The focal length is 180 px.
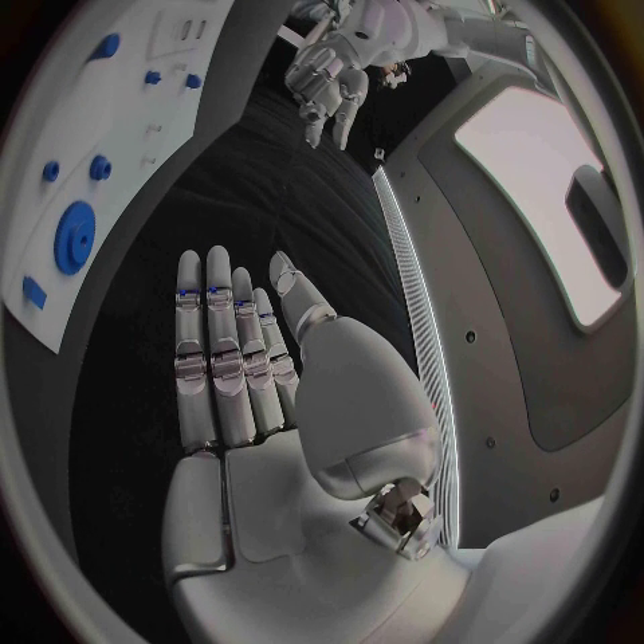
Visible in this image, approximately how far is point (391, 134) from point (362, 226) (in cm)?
197.2

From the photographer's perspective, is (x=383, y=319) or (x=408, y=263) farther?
(x=408, y=263)

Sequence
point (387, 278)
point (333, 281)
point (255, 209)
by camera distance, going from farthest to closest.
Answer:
point (387, 278)
point (333, 281)
point (255, 209)

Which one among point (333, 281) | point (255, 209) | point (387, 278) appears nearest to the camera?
point (255, 209)

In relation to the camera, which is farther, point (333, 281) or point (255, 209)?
point (333, 281)

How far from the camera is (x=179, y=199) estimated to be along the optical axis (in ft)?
1.520

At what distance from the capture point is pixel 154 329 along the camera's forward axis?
1.152 ft

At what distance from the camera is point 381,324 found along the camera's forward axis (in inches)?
44.09

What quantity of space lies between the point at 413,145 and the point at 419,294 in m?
1.988

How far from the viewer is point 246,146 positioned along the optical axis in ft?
2.577

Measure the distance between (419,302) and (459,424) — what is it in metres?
0.896

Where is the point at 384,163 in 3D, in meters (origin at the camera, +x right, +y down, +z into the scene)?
(1.116, -2.109, 2.422)

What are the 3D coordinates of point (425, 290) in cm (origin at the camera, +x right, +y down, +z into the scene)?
(99.1, -23.2, 145.5)

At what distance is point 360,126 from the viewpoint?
2045 millimetres

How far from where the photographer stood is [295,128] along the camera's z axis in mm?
1354

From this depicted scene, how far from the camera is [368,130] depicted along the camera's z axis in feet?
6.849

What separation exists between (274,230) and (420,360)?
4.186ft

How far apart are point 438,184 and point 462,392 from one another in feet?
5.700

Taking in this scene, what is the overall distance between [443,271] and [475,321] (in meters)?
0.471

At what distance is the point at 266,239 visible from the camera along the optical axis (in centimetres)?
69.1

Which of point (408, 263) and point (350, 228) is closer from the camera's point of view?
point (350, 228)

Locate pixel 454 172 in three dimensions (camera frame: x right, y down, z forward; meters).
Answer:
(1.478, -1.294, 1.352)

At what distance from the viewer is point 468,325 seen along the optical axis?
107.7cm
